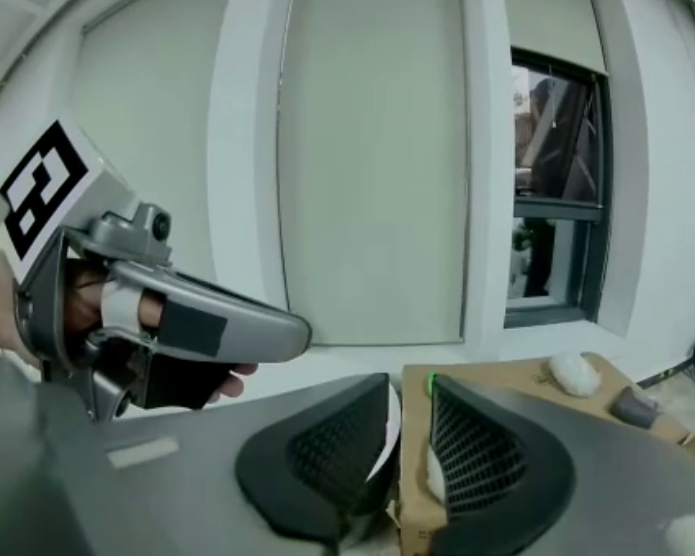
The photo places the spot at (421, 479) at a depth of 419 millimeters.
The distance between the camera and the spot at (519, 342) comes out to 971 millimeters.
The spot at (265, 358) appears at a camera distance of 138 millimeters.
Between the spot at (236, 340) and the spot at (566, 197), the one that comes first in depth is the spot at (236, 340).
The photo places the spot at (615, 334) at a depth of 800 millimeters.
